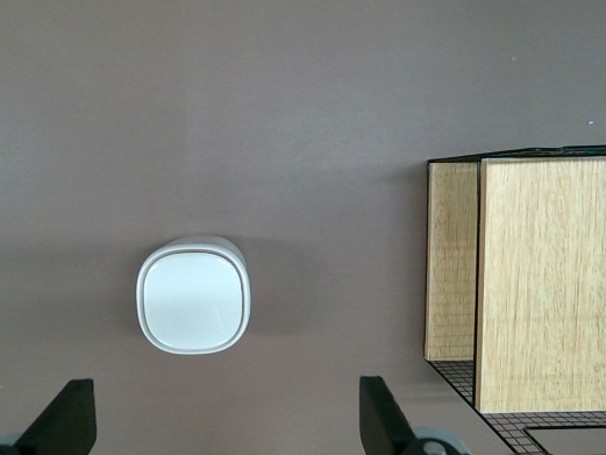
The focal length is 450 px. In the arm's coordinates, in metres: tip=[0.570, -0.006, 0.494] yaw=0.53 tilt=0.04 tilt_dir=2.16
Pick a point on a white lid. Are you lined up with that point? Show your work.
White lid: at (193, 289)
Going straight down, the gripper lands at: (256, 228)
Offset right in the picture ≈ -0.071 m
Offset up in the picture ≈ -0.054 m
Picture right, in the arm's axes = (cos(yaw), sin(yaw)) = (cos(0.53), sin(0.53)) = (0.863, 0.506)
Picture up, in the arm's axes = (-sin(yaw), cos(yaw)) = (-0.506, 0.863)
Move = offset right × picture right + offset up × picture up = -0.071 × (0.863, 0.506) + (-0.054) × (-0.506, 0.863) = (-0.034, -0.083) m
Target = tip + move = (0.570, -0.006) + (-0.034, -0.083) = (0.536, -0.089) m
Distance to move = √((-0.034)² + (-0.083)²) = 0.090 m
Lined up (within 0.02 m)? 0.090 ≥ 0.02, so no
